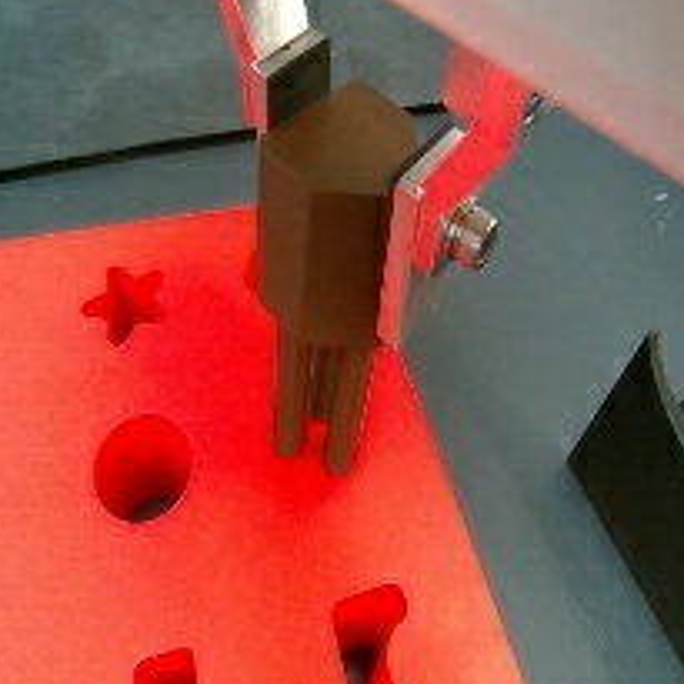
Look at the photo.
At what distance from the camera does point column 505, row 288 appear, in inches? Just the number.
13
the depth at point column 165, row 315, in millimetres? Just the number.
228
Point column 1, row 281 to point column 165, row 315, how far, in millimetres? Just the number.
73
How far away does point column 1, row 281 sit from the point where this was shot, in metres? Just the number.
0.22
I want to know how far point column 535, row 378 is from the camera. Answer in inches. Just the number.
12
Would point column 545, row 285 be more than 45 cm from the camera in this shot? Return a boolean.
False
